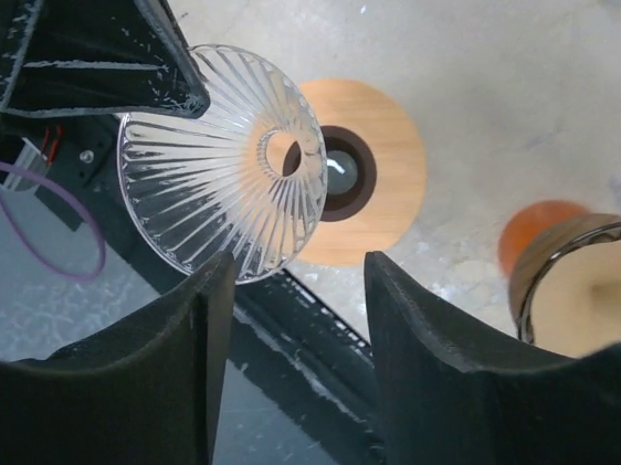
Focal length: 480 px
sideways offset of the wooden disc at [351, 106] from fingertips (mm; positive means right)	+31
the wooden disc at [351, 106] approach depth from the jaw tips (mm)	155
